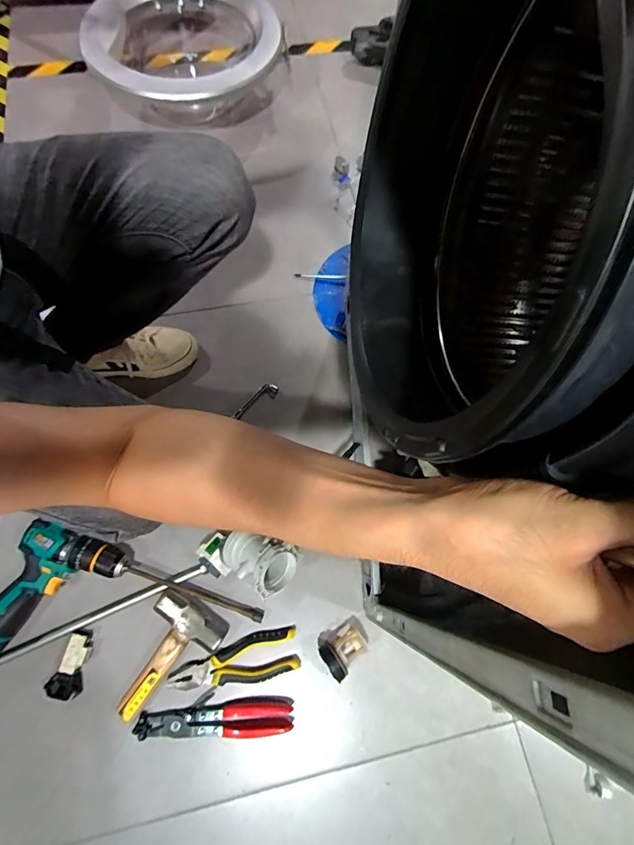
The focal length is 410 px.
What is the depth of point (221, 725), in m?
0.573
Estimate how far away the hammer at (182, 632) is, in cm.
60.3
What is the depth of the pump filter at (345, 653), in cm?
61.1
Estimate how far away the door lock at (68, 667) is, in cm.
59.8
